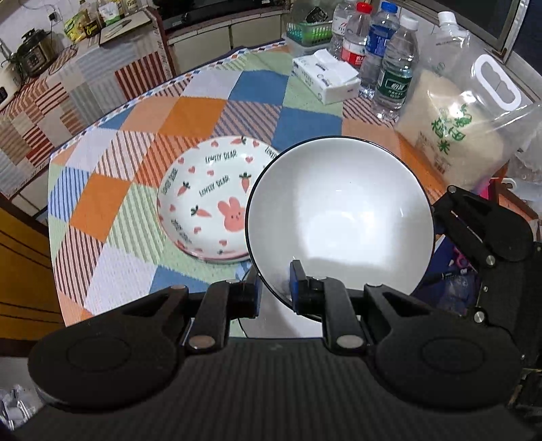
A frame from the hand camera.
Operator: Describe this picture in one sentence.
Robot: A black gripper holds a round white object above a table with a colourful patchwork cloth, with a patterned plate and several bottles nearby.
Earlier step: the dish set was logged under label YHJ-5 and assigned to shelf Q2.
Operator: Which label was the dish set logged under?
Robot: YHJ-5
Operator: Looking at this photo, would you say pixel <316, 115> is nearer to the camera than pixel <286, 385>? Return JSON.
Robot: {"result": false}
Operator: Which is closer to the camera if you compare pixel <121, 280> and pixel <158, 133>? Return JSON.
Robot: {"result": "pixel <121, 280>"}
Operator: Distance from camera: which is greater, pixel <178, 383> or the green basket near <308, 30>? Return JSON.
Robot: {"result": "green basket near <308, 30>"}
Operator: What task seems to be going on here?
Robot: Moving tableware on a table
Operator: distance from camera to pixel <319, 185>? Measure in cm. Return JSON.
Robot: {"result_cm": 17.8}
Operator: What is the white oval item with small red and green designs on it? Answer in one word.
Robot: Plate
